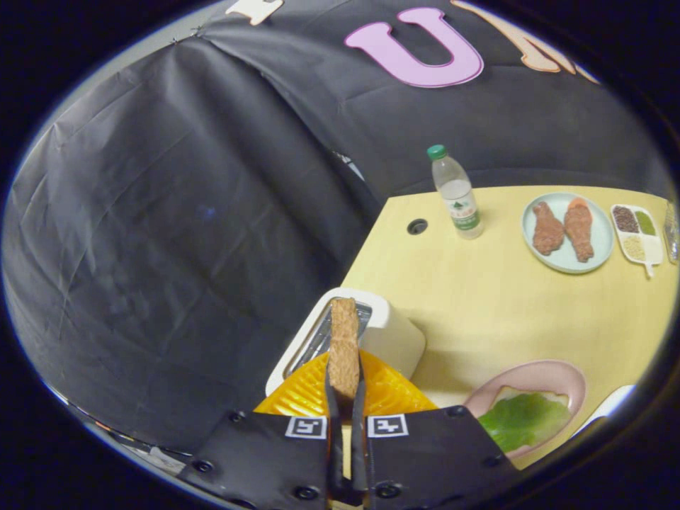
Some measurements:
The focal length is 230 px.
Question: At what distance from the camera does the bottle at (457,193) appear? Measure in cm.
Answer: around 36.0 cm

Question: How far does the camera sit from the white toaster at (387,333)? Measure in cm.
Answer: around 24.1 cm

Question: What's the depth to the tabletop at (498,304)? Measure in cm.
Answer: around 31.5 cm

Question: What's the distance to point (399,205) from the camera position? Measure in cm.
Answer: around 68.7 cm

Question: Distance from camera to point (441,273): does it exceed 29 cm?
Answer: yes

